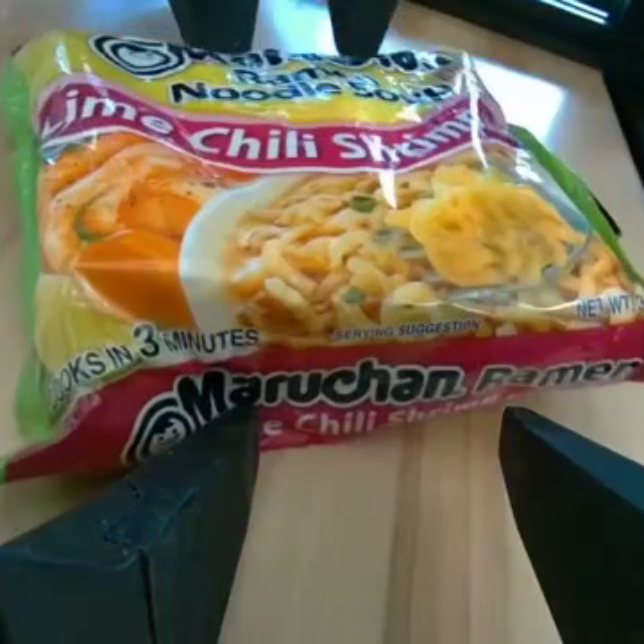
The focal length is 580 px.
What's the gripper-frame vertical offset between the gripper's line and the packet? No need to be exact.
Up 3 cm
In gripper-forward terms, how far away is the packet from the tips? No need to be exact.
1 cm
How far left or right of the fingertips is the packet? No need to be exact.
Left 1 cm
